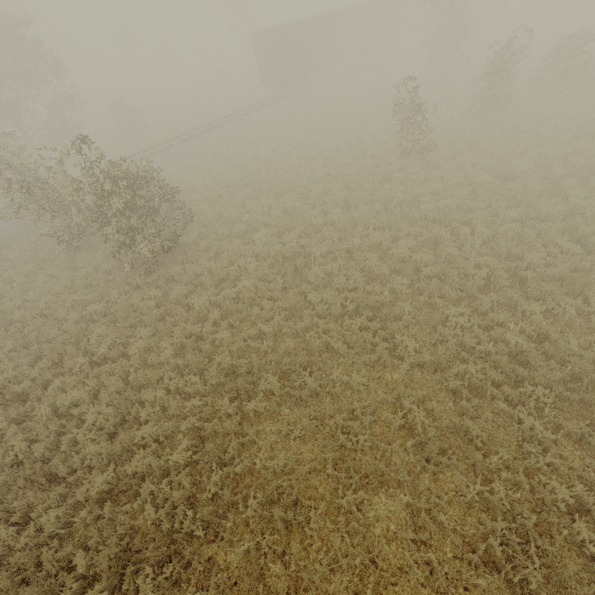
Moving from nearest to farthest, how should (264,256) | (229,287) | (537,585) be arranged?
(537,585), (229,287), (264,256)

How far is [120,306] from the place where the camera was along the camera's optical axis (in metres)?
10.0

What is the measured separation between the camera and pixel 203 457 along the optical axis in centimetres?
630

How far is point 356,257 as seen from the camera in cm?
1048

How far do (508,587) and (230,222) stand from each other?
13.0 metres

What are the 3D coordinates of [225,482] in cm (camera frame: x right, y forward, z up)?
(-152, 629, -392)

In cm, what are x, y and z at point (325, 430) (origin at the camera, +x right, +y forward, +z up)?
(59, 620, -278)

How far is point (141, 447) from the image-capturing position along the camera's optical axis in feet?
21.7

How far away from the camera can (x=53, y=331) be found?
10000 mm

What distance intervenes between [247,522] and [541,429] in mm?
5759

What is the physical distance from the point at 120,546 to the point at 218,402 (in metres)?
3.13

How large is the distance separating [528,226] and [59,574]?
604 inches

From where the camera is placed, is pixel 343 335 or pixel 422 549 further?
pixel 343 335

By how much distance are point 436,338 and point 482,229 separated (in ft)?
16.1

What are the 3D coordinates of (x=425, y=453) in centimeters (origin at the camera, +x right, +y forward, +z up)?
(252, 586, -307)

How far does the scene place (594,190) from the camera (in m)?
10.9

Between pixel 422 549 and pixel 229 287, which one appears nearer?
pixel 422 549

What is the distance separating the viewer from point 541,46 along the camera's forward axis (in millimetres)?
28609

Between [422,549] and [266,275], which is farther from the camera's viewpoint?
[266,275]

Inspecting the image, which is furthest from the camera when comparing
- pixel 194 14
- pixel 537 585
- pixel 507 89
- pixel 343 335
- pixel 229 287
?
pixel 194 14

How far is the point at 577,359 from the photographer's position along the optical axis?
6.55m
